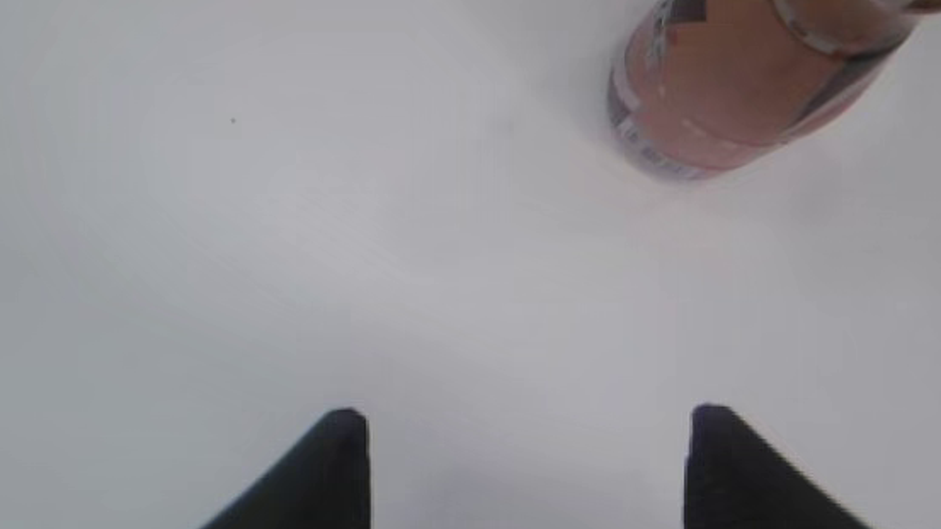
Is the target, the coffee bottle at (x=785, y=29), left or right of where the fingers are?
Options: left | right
right
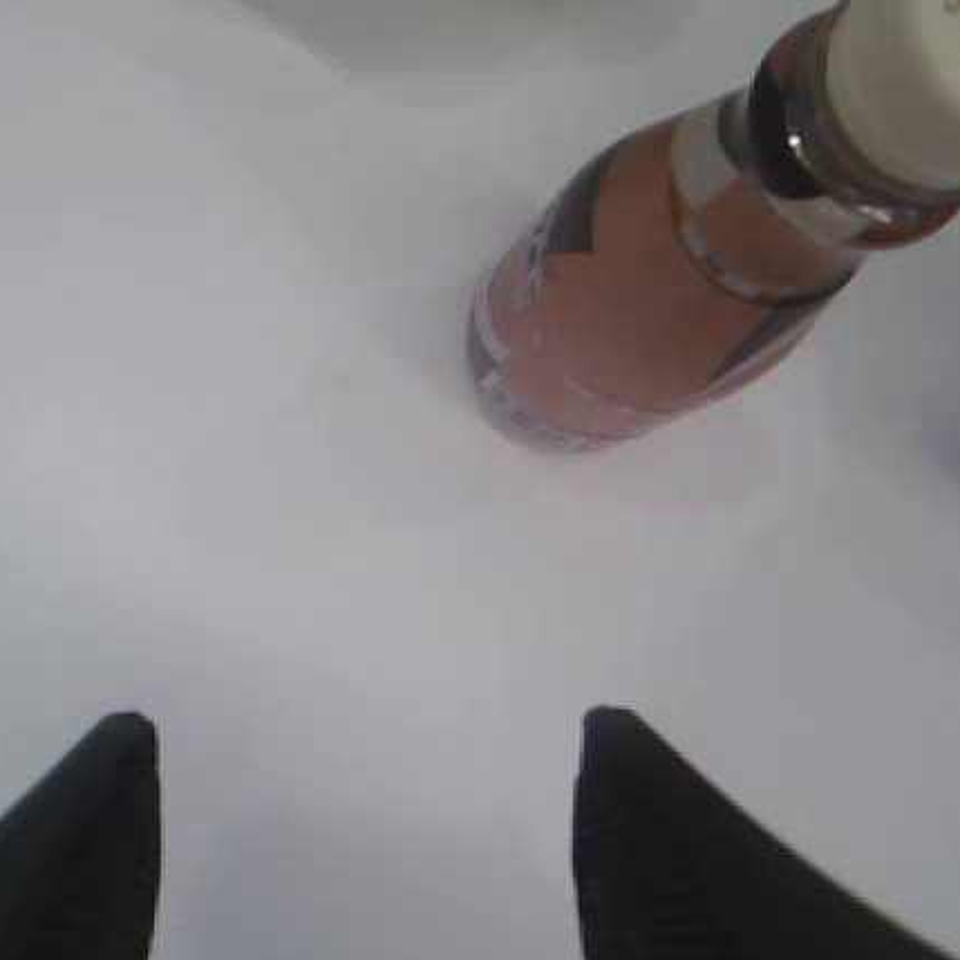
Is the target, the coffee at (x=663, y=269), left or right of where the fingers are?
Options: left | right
right
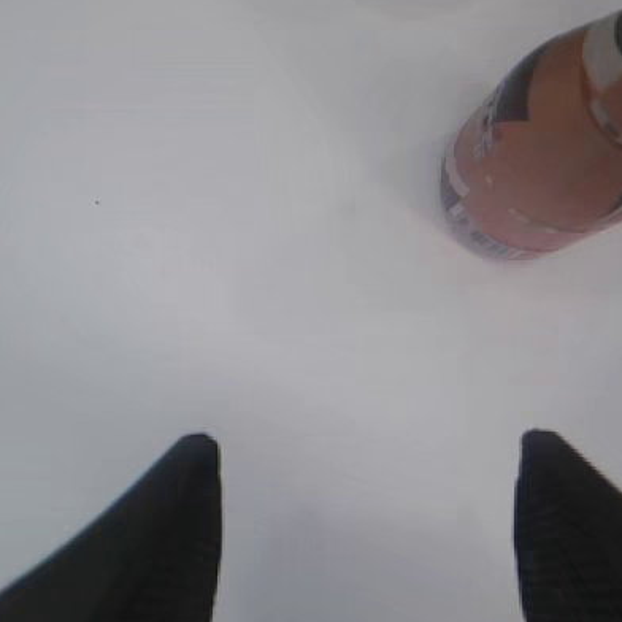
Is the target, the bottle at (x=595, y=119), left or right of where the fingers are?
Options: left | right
right
